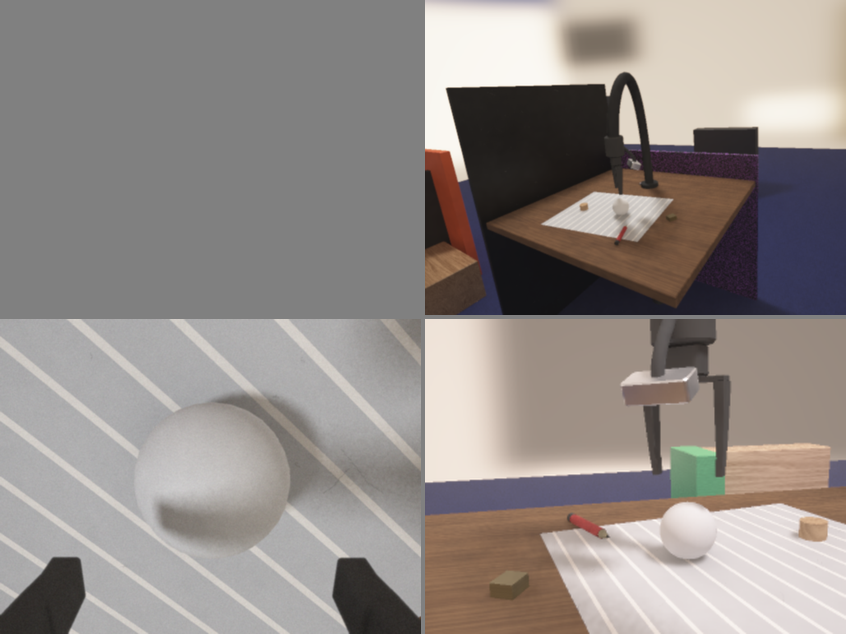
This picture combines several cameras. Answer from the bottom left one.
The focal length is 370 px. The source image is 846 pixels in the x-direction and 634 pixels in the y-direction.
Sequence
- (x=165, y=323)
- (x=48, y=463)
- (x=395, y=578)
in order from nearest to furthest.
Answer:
1. (x=165, y=323)
2. (x=48, y=463)
3. (x=395, y=578)

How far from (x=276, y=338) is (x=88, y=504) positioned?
131mm

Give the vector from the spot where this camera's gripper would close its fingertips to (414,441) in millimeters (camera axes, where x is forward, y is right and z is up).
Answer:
(85, 102, 45)

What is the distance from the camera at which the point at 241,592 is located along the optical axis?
0.227 m

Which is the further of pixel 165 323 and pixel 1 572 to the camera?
pixel 1 572

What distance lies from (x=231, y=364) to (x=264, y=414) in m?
0.029

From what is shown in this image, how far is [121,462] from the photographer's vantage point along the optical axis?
7.77 inches

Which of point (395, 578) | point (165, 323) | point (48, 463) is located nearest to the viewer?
point (165, 323)

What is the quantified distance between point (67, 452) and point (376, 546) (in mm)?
177

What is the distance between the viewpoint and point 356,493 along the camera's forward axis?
200 mm

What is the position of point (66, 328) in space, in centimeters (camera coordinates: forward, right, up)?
(17.3, -6.6, 6.9)

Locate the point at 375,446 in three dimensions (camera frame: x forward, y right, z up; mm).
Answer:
(189, 83, 15)

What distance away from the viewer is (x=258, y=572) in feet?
0.726

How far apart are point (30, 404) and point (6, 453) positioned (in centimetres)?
3.2

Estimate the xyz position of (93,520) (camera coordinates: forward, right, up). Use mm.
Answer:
(212, -66, -25)

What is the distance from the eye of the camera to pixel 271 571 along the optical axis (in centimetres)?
22.1

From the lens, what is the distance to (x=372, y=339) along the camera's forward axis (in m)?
0.170

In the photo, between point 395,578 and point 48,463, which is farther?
point 395,578

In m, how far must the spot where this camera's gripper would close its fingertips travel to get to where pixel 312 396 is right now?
0.114

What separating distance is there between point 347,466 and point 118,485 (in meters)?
0.121

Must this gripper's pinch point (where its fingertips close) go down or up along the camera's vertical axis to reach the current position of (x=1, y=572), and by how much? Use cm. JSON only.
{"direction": "down", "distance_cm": 3.0}

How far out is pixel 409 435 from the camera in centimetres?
18.7

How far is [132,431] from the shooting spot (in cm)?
19.1

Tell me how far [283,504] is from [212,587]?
10.0 centimetres

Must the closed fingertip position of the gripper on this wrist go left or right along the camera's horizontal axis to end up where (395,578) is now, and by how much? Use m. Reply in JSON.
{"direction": "right", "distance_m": 0.109}

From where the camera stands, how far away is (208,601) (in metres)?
0.231
